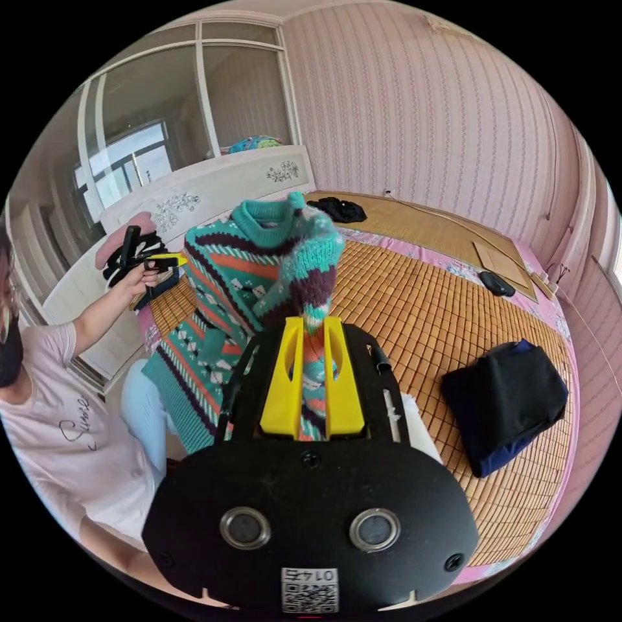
Question: Of the two, the spot at <372, 268> and the spot at <203, 175>, which is closest to the camera?
Answer: the spot at <372, 268>

Question: Report the depth value at the spot at <432, 194>. Measure in meters.
Answer: 1.237 m

Question: how far away is the spot at <269, 167> from the camera in this shot
Measure in meters.
Answer: 1.365 m

Question: which of the spot at <431, 396> and the spot at <300, 156> does the camera see from farther away
Answer: the spot at <300, 156>

